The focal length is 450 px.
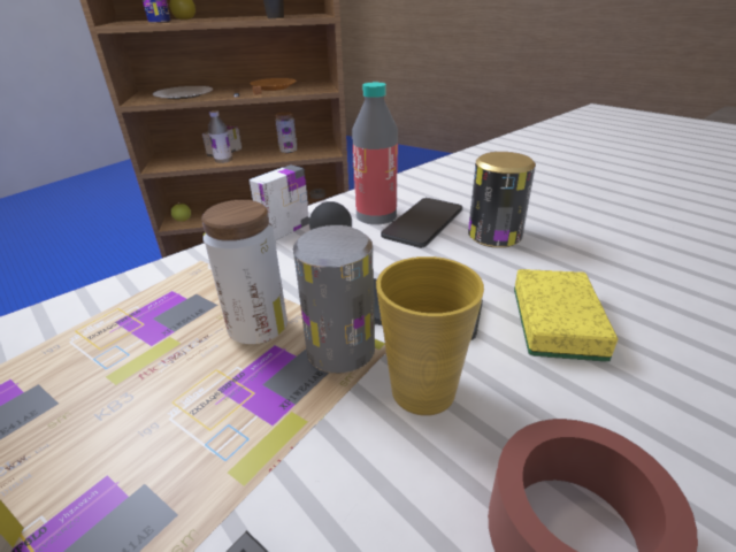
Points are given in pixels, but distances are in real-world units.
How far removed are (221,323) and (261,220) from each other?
0.148 metres

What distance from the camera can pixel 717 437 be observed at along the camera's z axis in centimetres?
34.4

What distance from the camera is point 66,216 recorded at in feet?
7.890

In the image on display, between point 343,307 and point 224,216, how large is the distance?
5.17 inches

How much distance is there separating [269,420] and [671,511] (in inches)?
10.89

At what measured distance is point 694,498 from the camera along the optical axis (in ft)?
0.998

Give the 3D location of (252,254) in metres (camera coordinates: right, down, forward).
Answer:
(-0.101, -0.019, 0.389)

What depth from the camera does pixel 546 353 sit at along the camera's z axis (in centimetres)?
41.9

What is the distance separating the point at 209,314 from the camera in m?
0.490

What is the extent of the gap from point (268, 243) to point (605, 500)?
1.062ft

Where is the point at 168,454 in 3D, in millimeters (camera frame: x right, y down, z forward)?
(-153, 137, 343)

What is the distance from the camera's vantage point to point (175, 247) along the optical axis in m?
1.886

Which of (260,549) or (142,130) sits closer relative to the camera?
(260,549)

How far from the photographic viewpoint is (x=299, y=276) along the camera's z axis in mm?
365

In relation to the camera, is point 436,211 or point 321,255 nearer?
point 321,255

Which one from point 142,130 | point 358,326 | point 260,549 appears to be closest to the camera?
point 260,549

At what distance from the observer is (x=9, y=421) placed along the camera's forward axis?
14.71 inches
